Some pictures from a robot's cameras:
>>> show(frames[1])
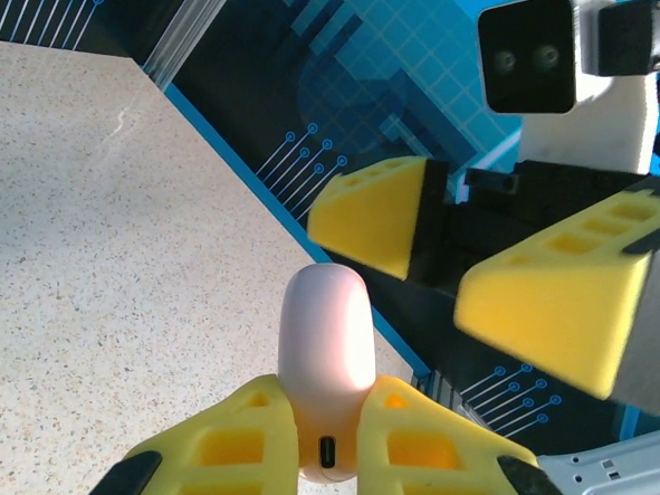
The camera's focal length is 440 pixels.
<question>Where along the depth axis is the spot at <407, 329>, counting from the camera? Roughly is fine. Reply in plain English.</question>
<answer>Somewhere near 30 inches.</answer>
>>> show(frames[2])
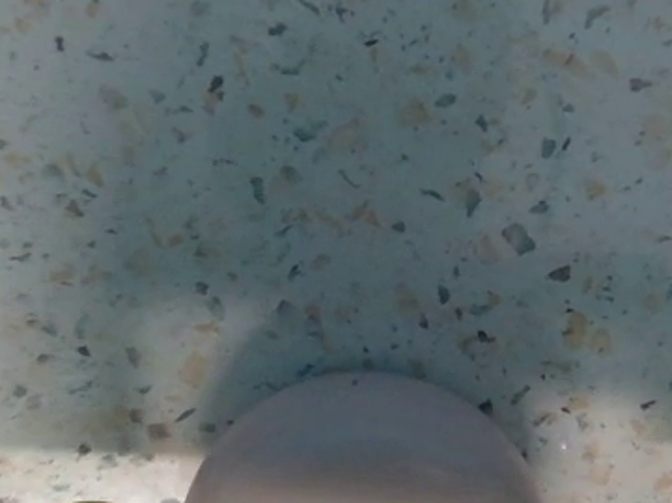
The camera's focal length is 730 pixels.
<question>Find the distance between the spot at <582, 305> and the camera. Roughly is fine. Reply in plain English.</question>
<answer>It's about 4 inches away.</answer>
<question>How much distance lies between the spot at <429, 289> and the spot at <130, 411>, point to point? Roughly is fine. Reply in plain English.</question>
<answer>Estimated: 2 inches.</answer>
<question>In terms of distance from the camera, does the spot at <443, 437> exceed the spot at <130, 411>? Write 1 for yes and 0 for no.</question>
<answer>0</answer>
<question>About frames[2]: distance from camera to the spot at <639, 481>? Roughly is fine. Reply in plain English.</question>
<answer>4 inches.</answer>
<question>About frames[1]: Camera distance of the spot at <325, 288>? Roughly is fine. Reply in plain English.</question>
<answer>Roughly 4 inches.</answer>
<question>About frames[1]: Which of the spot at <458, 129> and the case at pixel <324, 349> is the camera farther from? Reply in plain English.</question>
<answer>It's the spot at <458, 129>.</answer>
